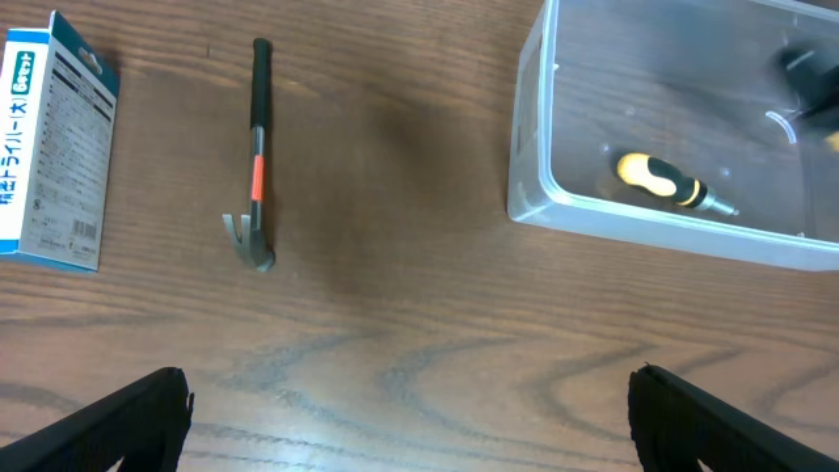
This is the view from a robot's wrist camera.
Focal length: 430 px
TCP approach distance the small printed box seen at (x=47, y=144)	171 mm
the small printed box lateral side vs the fingertips	Left
the hammer side relative to gripper (left/right)	Left
hand-cam up/down offset from the gripper's centerline to the small printed box	13 mm up
axial distance tip to the hammer	242 mm
